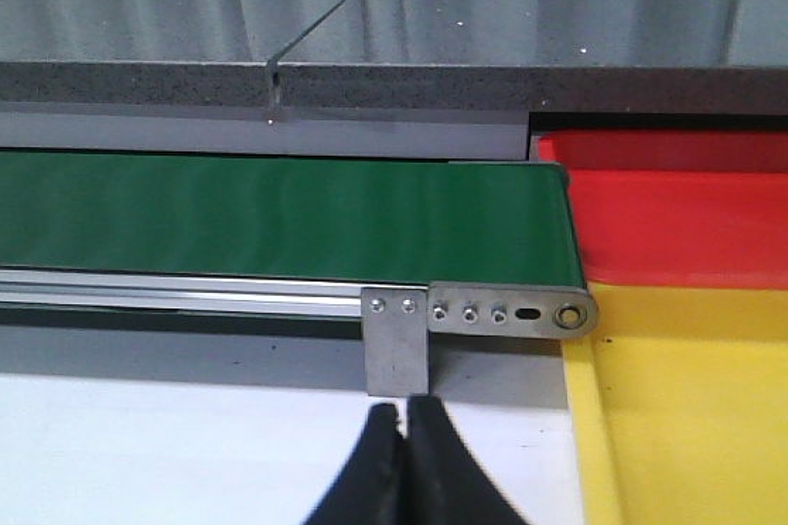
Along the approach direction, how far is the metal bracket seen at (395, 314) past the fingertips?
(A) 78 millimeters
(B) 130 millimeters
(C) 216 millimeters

C

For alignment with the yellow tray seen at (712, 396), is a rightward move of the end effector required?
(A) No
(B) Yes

B

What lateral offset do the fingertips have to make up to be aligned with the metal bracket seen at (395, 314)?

left by 6 millimeters

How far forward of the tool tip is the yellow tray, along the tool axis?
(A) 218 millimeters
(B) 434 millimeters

A

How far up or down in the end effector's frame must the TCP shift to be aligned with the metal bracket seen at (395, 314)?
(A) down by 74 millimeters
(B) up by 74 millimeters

A

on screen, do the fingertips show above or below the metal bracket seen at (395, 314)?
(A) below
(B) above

A

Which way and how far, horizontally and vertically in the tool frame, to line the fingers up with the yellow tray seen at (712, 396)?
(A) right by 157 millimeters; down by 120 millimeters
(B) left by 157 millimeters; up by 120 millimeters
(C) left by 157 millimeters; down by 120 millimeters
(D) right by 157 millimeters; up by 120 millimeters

A

